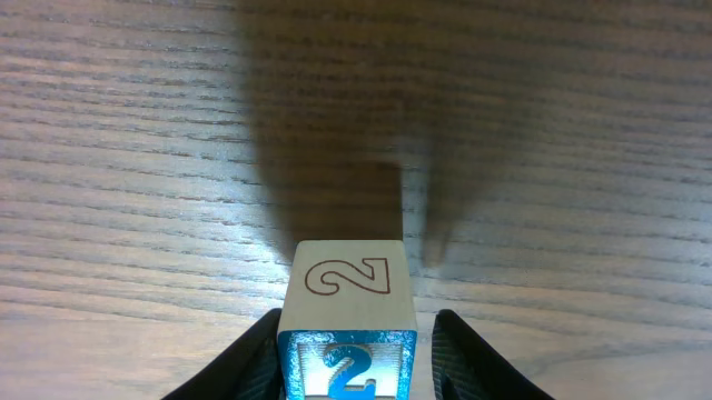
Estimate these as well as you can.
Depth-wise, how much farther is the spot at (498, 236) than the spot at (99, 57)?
24 millimetres
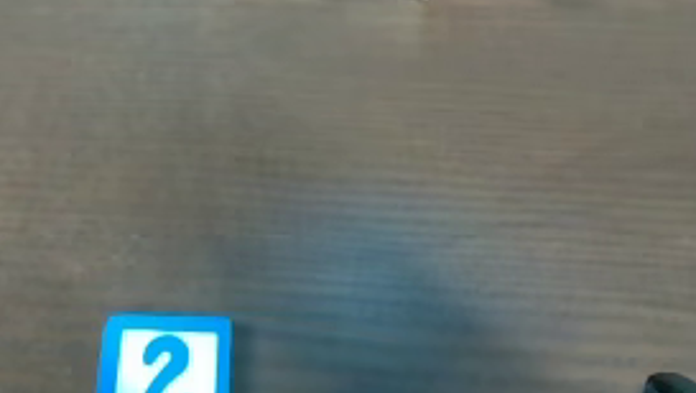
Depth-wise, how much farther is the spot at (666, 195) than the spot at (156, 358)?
88 millimetres
